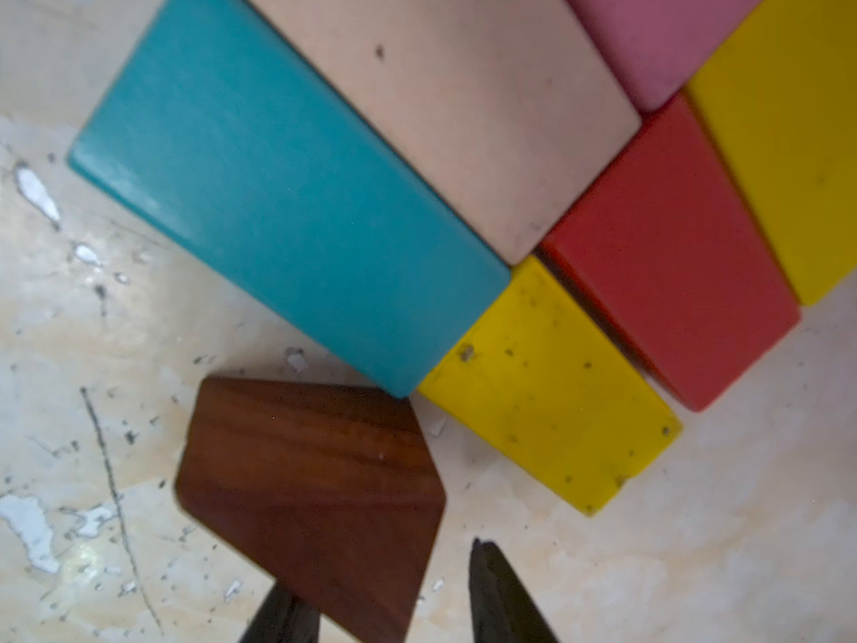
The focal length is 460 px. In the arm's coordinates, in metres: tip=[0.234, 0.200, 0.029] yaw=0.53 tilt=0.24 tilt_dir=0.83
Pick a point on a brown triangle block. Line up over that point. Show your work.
Brown triangle block: pixel (306, 476)
Where the gripper would land: (395, 571)
Offset right in the image ~ -0.016 m
Offset up in the image ~ 0.029 m
Image right, in the arm's axes = (cos(yaw), sin(yaw)) = (cos(0.53), sin(0.53)) = (0.863, 0.506)
Image up, in the arm's axes = (-sin(yaw), cos(yaw)) = (-0.506, 0.863)
Move = offset right * image right + offset up * image up = -0.016 * (0.863, 0.506) + 0.029 * (-0.506, 0.863) = (-0.028, 0.017) m
Goal = tip + move = (0.234, 0.200) + (-0.028, 0.017) = (0.206, 0.217) m
Distance to move = sqrt((-0.028)**2 + 0.017**2) = 0.033 m
Lined up before moving (within 0.02 m)? 0.033 >= 0.02, so no
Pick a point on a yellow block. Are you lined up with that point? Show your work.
Yellow block: pixel (792, 99)
Where the gripper would land: (395, 571)
Offset right in the image ~ 0.071 m
Offset up in the image ~ 0.085 m
Image right, in the arm's axes = (cos(yaw), sin(yaw)) = (cos(0.53), sin(0.53)) = (0.863, 0.506)
Image up, in the arm's axes = (-sin(yaw), cos(yaw)) = (-0.506, 0.863)
Move = offset right * image right + offset up * image up = 0.071 * (0.863, 0.506) + 0.085 * (-0.506, 0.863) = (0.018, 0.109) m
Goal = tip + move = (0.234, 0.200) + (0.018, 0.109) = (0.252, 0.309) m
Distance to move = sqrt(0.018**2 + 0.109**2) = 0.110 m
Lined up (within 0.02 m)? 0.110 >= 0.02, so no
